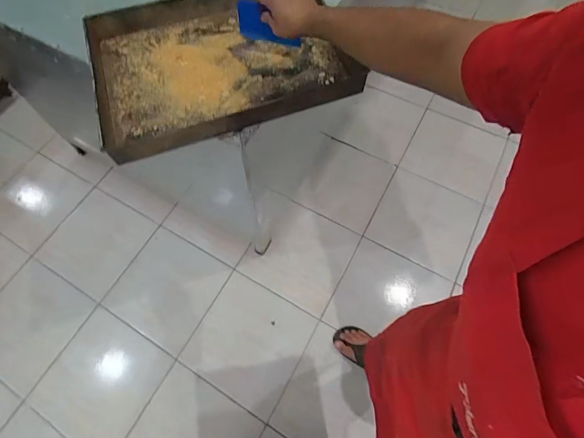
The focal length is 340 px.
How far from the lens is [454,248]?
1.437m

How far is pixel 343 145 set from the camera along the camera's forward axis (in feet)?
5.103

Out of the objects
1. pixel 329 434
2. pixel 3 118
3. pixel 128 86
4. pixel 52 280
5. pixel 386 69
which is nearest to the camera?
pixel 386 69

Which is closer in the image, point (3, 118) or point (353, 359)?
point (353, 359)

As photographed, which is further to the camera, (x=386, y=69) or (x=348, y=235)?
(x=348, y=235)

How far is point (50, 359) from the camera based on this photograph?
129.9 centimetres

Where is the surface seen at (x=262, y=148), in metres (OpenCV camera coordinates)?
(-0.127, -0.306, 1.442)

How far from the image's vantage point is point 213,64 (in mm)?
715

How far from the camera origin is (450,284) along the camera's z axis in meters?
1.383

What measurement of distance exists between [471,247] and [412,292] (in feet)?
1.015

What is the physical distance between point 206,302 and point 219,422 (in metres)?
0.416

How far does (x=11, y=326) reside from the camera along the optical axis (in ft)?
4.007

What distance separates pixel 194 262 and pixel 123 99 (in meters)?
0.850

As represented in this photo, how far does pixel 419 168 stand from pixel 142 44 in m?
1.246

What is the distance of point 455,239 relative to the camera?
4.774ft

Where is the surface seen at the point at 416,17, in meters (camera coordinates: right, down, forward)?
(0.161, -0.262, 0.440)

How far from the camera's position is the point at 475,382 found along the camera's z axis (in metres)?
0.331

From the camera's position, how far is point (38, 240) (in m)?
1.430

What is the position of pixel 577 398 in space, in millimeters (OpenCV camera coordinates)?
(168, 106, 220)

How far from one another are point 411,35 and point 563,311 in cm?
36.6

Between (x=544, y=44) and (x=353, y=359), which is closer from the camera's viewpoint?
(x=544, y=44)

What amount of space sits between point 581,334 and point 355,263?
121.3 cm

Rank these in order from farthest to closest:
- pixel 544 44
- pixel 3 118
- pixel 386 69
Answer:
pixel 3 118, pixel 386 69, pixel 544 44
